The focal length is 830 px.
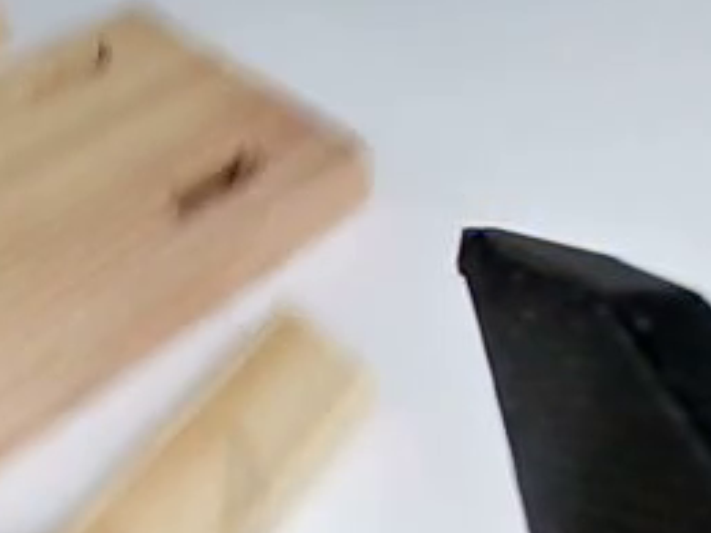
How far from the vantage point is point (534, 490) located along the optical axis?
0.091 metres

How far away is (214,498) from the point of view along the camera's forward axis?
0.205 m

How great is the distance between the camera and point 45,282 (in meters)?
0.237

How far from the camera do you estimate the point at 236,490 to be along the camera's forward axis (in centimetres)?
20.8

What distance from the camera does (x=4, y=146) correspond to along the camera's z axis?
0.278m

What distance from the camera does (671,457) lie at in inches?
2.58

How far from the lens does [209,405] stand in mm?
222

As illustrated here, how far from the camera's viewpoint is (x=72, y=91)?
30.3 cm

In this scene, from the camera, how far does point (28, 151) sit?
0.277 meters

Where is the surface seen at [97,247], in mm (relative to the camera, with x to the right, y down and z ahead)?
(-80, -6, 248)
